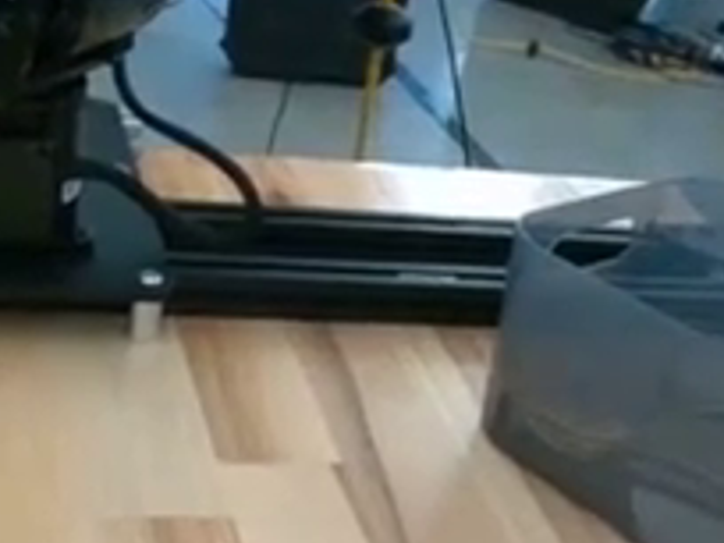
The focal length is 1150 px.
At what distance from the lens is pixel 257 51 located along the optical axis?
10.539 feet

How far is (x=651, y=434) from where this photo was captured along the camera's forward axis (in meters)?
0.399

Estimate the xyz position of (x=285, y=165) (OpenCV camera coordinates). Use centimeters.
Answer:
(-4.3, -5.6, 63.6)

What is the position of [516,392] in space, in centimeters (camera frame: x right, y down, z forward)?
(5.5, 4.5, 43.0)

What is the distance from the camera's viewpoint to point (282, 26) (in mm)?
3191

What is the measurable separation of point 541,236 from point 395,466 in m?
0.099

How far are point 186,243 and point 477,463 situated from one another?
0.158 meters

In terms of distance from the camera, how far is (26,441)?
38.0 centimetres

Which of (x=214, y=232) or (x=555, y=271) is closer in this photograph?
(x=555, y=271)

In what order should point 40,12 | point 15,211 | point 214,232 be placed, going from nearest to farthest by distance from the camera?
point 40,12 < point 15,211 < point 214,232

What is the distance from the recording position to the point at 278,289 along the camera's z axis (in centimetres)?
48.9

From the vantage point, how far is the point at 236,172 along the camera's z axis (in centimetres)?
54.2

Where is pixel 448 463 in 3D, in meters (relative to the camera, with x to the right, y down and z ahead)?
(0.031, 0.070, 0.425)

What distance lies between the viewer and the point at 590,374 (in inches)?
16.02

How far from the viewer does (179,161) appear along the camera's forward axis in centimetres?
63.1

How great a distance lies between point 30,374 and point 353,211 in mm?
220

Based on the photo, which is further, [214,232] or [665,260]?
[214,232]

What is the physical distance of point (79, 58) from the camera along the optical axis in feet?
1.359

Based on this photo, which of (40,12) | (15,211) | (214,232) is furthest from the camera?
(214,232)

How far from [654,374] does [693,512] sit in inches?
1.93

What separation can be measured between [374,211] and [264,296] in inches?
4.81

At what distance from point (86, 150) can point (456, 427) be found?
0.729 feet
